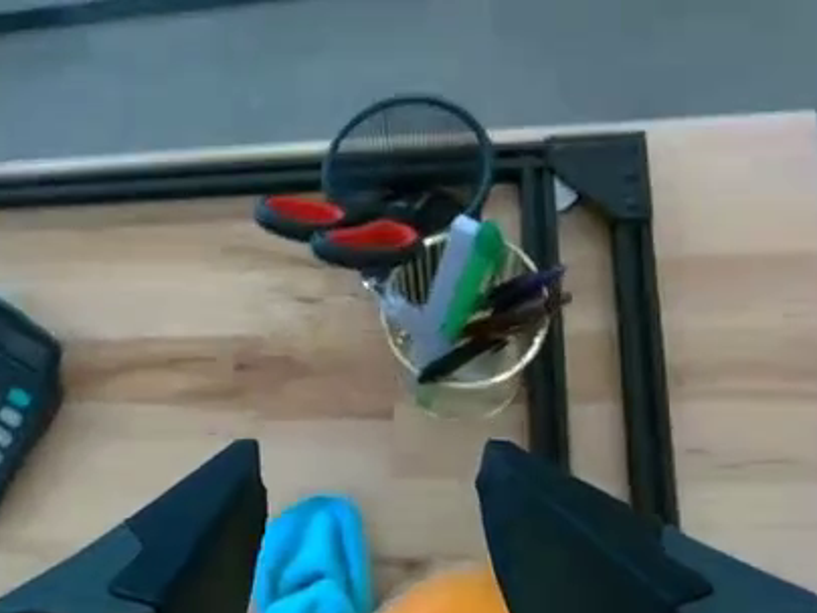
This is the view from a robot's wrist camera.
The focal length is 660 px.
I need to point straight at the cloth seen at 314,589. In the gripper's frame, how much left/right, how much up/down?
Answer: 1.7 centimeters to the left; 17.6 centimeters down
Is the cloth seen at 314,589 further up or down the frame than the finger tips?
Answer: down
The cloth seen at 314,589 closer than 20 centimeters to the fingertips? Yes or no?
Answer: no
